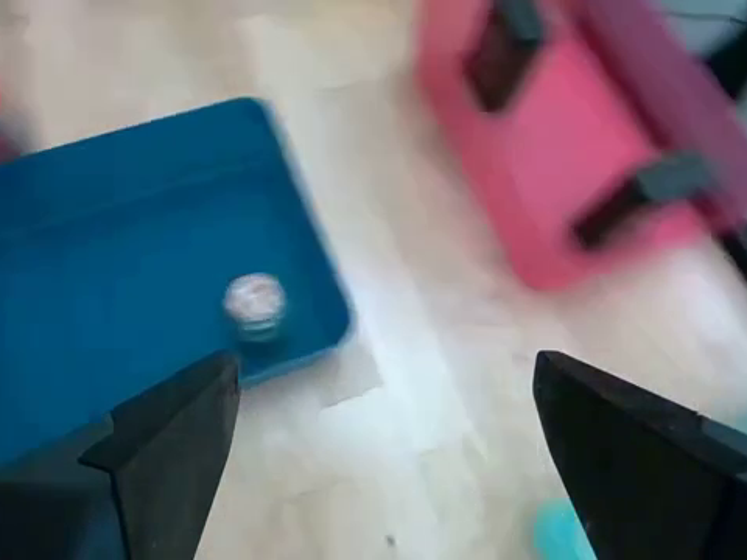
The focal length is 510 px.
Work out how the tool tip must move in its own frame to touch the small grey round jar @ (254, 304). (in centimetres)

6.3 centimetres to the left, 6.3 centimetres down, 18.2 centimetres forward

